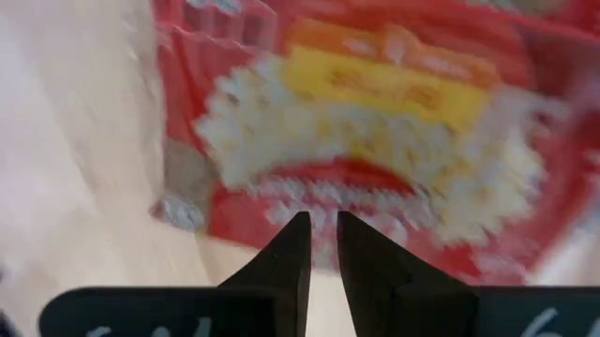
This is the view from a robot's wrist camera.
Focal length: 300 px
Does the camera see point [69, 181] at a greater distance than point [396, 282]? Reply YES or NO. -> YES.
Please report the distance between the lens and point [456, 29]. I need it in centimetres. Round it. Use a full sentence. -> The camera depth at point [456, 29] is 10 centimetres.
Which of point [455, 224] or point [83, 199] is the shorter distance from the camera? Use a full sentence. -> Of point [455, 224] and point [83, 199], the camera is closer to point [455, 224].
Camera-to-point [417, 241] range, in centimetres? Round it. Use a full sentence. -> Point [417, 241] sits 13 centimetres from the camera.
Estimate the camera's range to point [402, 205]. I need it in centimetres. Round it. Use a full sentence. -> Point [402, 205] appears at a camera distance of 13 centimetres.
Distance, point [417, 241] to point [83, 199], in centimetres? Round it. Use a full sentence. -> From point [417, 241] to point [83, 199] it is 16 centimetres.
